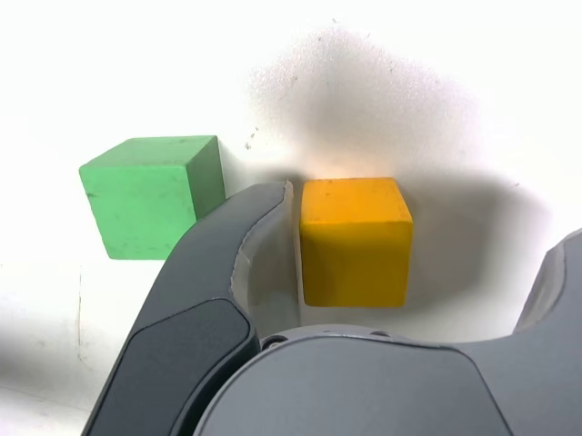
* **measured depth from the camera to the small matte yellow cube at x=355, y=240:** 0.125 metres
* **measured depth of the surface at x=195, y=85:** 0.145 metres
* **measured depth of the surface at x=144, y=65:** 0.143 metres
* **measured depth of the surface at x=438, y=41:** 0.130 metres
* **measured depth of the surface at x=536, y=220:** 0.161 metres
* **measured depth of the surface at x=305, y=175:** 0.160 metres
